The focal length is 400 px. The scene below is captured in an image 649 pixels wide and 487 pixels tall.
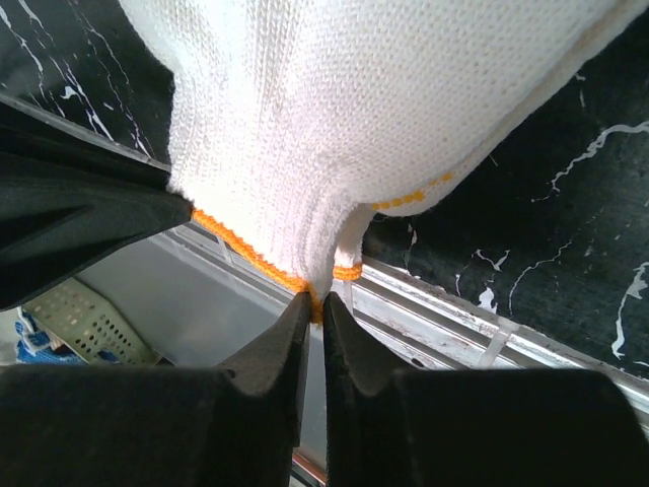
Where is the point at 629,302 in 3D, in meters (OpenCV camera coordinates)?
(0.088, 0.016, 0.114)

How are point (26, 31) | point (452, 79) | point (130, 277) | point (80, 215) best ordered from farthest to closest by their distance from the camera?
point (130, 277)
point (26, 31)
point (80, 215)
point (452, 79)

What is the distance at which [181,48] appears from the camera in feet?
0.396

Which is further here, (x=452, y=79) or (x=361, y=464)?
(x=452, y=79)

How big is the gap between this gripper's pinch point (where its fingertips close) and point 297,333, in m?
0.050

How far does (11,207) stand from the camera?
12.0cm

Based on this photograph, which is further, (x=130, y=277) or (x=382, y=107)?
(x=130, y=277)

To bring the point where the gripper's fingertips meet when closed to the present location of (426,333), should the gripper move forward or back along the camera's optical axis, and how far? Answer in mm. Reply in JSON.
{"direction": "forward", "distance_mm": 36}

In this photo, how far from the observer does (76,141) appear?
138 millimetres

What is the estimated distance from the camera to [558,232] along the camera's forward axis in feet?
0.368

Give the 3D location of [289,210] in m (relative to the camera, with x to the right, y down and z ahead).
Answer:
(-0.012, -0.012, 0.129)

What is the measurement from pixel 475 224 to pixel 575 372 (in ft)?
0.326

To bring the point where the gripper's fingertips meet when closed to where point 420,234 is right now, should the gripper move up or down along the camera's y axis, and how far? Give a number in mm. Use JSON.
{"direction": "up", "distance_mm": 24}

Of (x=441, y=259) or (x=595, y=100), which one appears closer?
(x=595, y=100)

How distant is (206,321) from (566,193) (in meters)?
0.346

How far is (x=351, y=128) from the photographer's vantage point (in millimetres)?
102

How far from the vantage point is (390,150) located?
0.100 meters

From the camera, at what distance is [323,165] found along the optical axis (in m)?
0.113

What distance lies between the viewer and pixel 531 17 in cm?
7.1

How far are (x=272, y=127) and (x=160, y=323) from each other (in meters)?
0.475

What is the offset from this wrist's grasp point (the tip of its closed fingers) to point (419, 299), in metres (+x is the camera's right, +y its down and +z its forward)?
(0.043, 0.003, 0.022)

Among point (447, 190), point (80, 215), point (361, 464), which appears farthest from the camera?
point (80, 215)

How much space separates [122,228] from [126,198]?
1.7cm

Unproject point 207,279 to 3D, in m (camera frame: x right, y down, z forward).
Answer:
(-0.089, 0.024, 0.302)

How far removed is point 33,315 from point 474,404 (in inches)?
29.41

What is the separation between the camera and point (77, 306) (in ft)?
2.029
